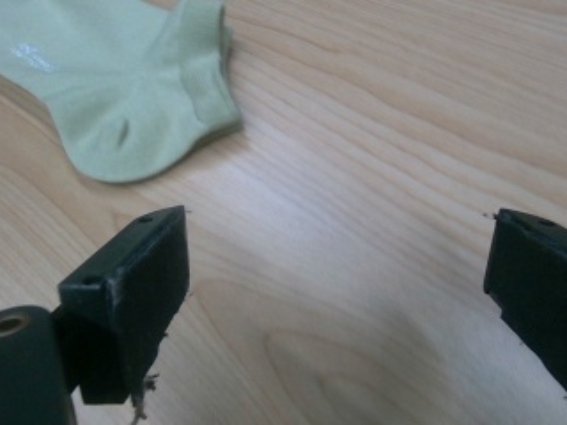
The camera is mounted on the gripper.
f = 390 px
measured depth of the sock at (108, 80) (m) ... 0.18
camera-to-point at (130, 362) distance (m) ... 0.07
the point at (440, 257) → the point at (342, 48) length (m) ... 0.12
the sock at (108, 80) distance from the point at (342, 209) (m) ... 0.12
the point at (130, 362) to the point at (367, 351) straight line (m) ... 0.08
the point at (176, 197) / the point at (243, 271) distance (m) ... 0.04
